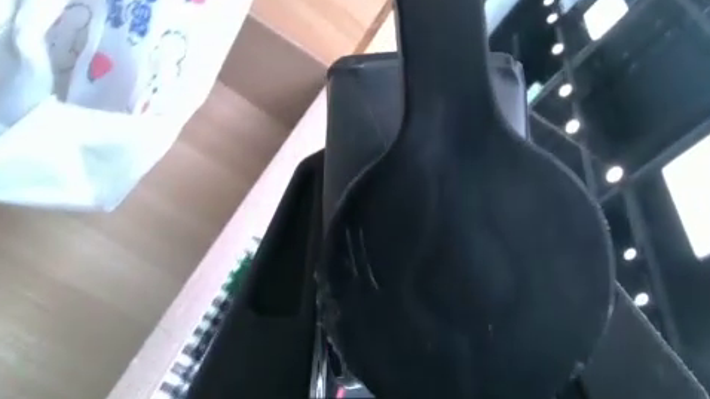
Quick one: the spot at (40, 251) or the spot at (208, 295), which is farther out from the camera?
The spot at (40, 251)
Quick one: the spot at (334, 28) or the spot at (64, 334), which is farther out from the camera?
The spot at (334, 28)
Quick one: the spot at (40, 390) or the spot at (80, 241), which is farther out from the camera?
The spot at (80, 241)
Find the real distance, not the image one, between the spot at (80, 241) and the spot at (40, 251). In cm, please.
3.7 cm
From the camera, how far is the spot at (293, 36) in cm?
76.0 cm
